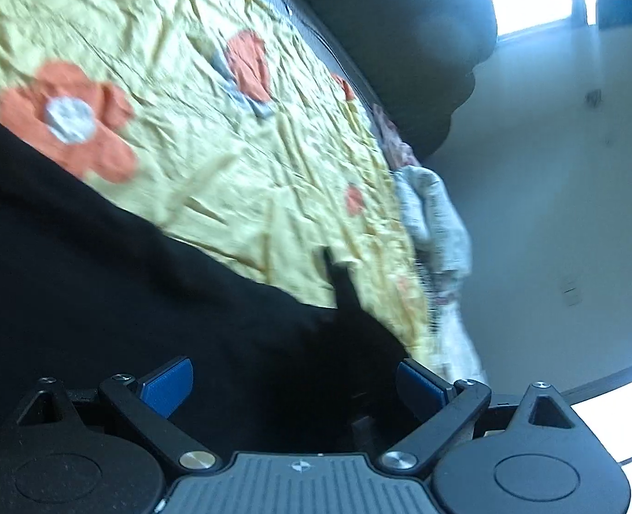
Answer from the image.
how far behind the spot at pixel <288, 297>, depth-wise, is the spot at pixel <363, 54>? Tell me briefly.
by 1.11 m
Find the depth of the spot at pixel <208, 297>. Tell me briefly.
About 0.20 m.
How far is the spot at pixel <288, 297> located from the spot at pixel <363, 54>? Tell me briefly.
Close to 1.50 m.
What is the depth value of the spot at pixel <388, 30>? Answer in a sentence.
The camera is 1.28 m from the spot at pixel <388, 30>.
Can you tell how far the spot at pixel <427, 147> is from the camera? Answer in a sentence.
The camera is 2.13 m from the spot at pixel <427, 147>.
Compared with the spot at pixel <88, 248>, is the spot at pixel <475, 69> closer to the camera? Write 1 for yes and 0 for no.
0
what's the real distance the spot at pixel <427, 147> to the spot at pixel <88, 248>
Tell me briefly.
approx 2.29 m
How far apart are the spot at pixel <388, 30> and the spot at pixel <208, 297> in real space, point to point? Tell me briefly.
Approximately 1.56 m.
